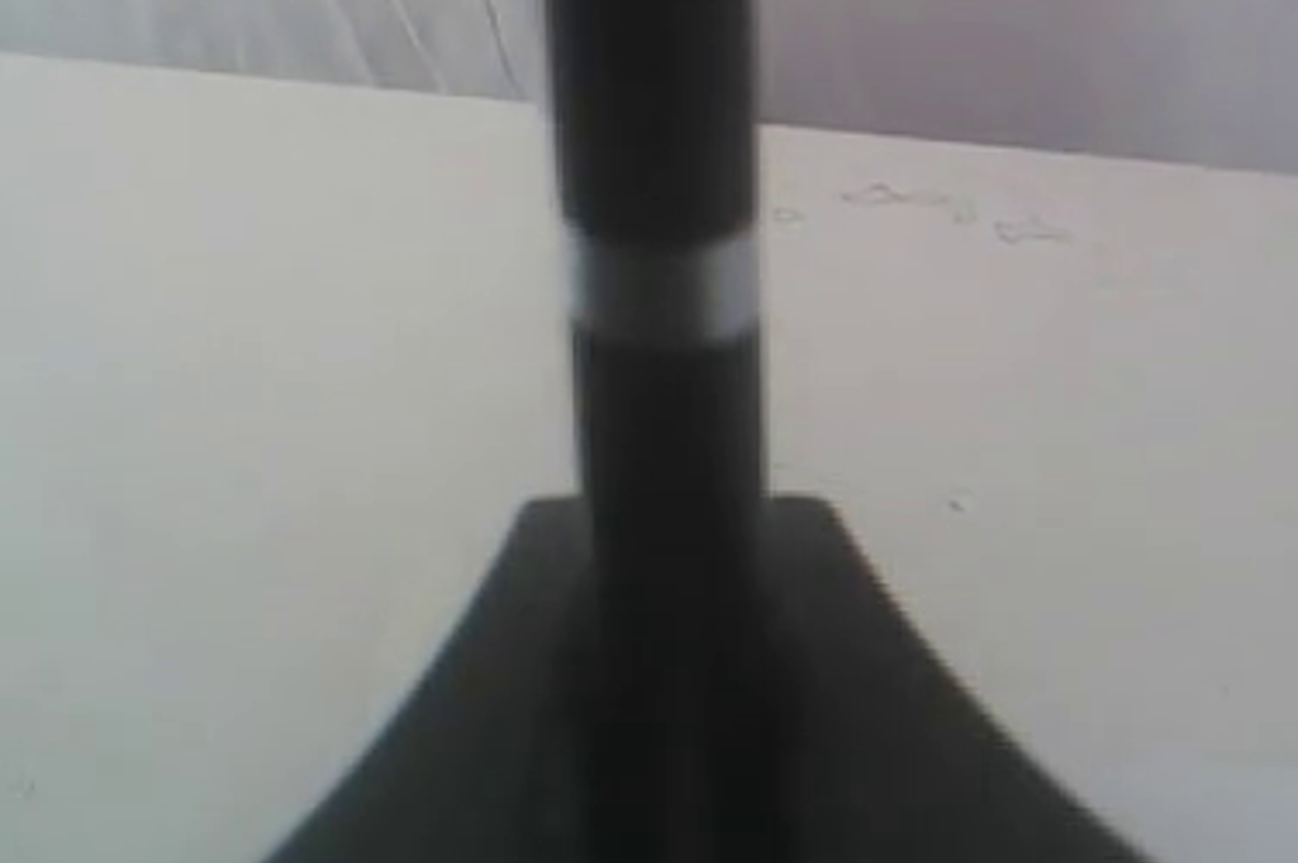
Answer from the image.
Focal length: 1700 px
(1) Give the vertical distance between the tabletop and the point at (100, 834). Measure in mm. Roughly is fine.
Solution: 0 mm
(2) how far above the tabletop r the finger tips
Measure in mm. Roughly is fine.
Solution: 236 mm
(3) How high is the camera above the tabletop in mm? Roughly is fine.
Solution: 334 mm
